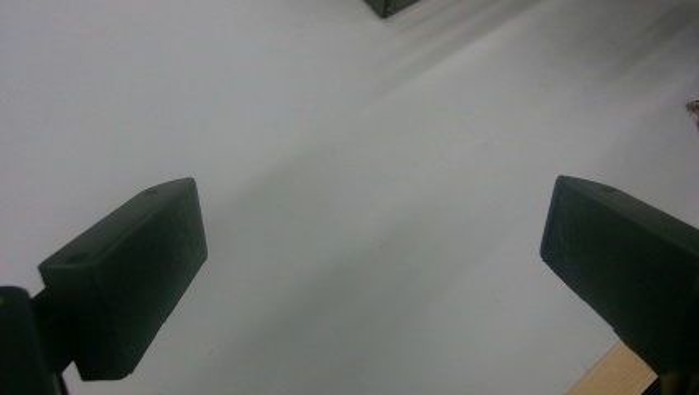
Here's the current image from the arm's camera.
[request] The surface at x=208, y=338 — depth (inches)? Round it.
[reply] approx. 6in
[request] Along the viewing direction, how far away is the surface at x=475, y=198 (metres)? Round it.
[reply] approx. 0.20m
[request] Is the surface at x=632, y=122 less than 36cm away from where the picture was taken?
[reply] yep
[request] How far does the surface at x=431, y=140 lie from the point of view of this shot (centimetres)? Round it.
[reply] approx. 21cm
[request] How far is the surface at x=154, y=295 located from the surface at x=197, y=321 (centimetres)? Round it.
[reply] approx. 11cm
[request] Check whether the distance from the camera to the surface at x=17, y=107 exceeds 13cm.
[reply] yep
